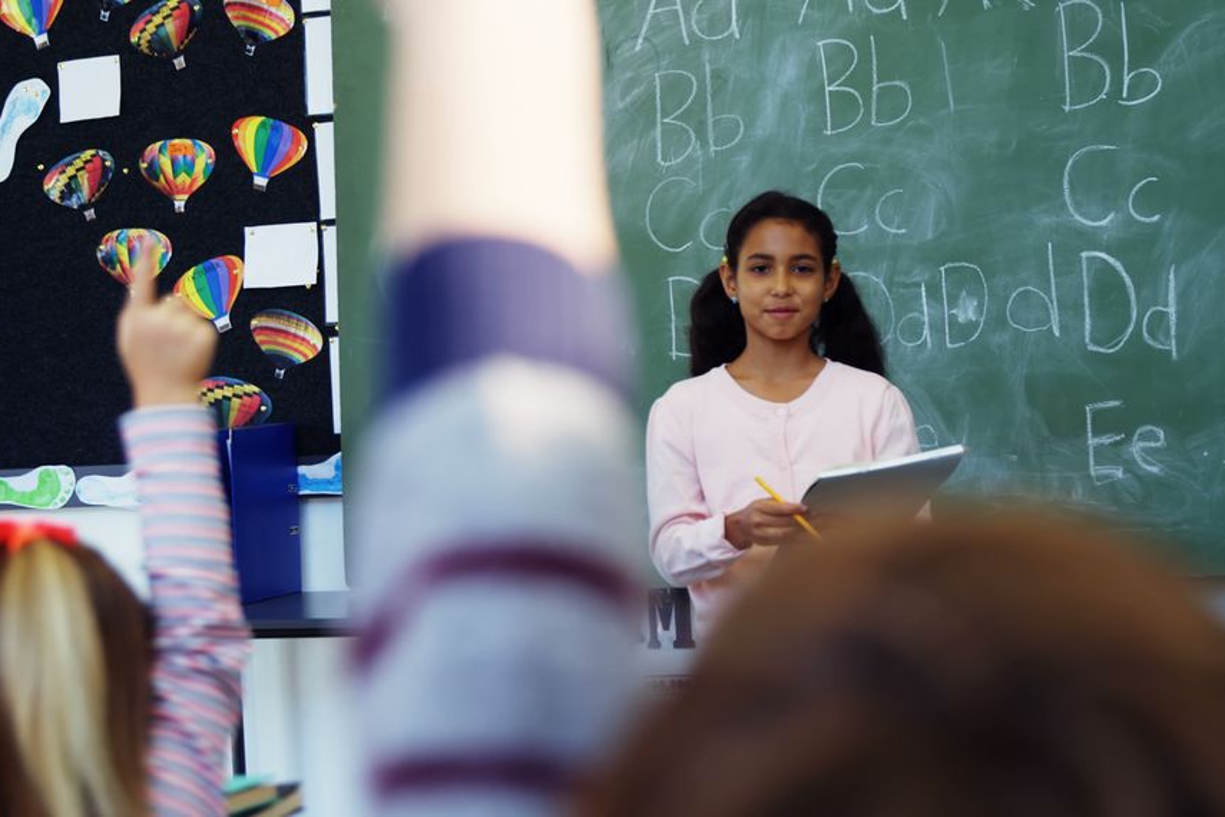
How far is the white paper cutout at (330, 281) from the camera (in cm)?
331.1
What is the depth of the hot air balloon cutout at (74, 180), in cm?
351.2
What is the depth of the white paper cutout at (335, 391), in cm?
331.6
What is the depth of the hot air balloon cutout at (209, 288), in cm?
340.8
